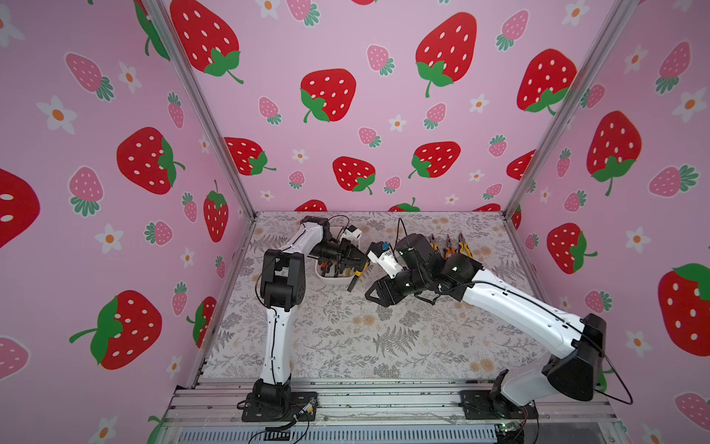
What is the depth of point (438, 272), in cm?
52.5
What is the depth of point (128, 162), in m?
0.624
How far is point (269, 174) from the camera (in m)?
1.106
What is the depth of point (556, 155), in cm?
96.4
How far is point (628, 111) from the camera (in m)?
0.715
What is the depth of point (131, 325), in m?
0.634
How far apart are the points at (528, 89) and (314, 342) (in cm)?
106.6
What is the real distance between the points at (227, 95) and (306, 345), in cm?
84.3
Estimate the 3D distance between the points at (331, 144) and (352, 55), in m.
0.297
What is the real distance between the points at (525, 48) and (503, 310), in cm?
77.2
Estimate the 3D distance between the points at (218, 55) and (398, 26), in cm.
52.4
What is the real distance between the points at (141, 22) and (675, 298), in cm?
140.3
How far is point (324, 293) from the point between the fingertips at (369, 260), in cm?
24.5
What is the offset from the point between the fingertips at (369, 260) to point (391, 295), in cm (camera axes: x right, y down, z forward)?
4.8, 6.3, -23.8
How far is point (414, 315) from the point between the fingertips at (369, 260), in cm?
26.1
